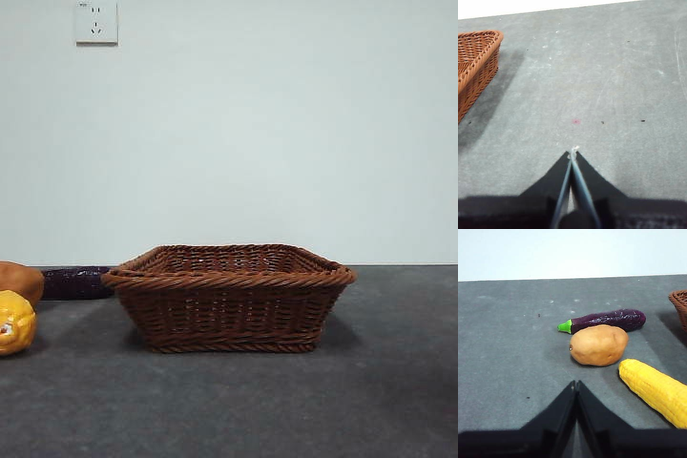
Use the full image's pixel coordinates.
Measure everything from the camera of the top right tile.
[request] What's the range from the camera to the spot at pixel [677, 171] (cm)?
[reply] That's 22.4 centimeters.
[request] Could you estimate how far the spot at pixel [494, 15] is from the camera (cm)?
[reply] I'd estimate 70.6 centimeters.
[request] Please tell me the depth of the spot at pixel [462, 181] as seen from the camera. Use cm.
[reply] I'd estimate 24.9 centimeters.
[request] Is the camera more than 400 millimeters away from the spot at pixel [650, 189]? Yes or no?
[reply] No.
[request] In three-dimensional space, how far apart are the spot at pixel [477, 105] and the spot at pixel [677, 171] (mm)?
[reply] 300 millimeters or so.
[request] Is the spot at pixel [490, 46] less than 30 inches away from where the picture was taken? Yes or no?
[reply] Yes.
